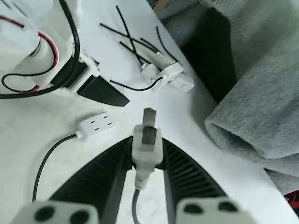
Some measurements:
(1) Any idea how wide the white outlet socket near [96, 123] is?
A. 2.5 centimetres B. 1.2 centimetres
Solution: A
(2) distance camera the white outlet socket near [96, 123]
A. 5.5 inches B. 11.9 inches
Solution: B
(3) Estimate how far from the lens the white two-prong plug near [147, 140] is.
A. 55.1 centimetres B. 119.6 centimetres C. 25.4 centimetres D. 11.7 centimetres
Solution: D
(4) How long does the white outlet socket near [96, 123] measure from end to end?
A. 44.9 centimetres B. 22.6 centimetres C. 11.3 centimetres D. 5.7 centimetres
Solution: D
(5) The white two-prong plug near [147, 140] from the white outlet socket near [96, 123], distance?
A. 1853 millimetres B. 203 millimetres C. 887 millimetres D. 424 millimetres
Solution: B
